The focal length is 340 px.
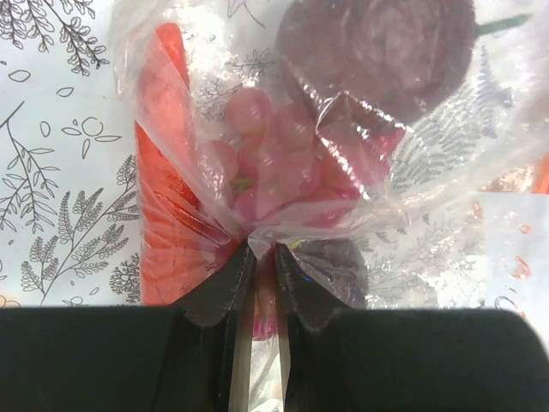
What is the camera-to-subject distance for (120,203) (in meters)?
0.160

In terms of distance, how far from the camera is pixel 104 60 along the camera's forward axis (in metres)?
0.130

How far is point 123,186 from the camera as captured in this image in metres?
0.156

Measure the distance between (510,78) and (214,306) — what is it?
21.0 centimetres

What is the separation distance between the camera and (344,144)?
164 millimetres

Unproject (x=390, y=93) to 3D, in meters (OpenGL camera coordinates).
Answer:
(0.063, 0.059, -0.171)

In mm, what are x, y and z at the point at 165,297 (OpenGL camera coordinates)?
(-46, -40, -151)

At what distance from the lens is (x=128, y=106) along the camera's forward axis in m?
0.138

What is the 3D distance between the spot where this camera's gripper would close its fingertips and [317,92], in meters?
0.077

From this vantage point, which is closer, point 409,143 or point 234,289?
point 234,289

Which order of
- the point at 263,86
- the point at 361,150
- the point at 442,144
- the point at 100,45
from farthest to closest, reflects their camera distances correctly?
the point at 442,144
the point at 361,150
the point at 263,86
the point at 100,45

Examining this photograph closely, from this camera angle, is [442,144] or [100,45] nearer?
[100,45]

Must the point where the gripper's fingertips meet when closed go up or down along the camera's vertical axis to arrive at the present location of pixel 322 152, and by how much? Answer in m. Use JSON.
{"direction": "up", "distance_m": 0.044}

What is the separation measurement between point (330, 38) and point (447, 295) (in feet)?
0.710

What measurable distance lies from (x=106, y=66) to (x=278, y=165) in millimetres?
79

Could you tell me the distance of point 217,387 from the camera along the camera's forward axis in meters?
0.061

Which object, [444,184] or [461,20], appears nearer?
[461,20]

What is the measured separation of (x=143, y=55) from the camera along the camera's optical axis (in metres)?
0.131

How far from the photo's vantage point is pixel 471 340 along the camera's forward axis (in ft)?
0.104

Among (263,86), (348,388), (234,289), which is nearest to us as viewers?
(348,388)

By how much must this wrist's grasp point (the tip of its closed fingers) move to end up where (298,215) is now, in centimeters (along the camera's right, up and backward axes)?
(1.5, 1.5, -0.2)

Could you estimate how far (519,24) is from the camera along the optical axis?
17.4 centimetres

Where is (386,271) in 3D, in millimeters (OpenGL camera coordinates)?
(85, -45, -240)

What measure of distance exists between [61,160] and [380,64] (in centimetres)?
15.3

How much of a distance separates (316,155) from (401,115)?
0.060 meters

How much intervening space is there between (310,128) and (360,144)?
0.032 metres

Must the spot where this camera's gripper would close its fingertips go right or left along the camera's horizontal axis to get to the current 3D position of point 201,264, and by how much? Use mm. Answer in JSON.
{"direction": "left", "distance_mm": 28}
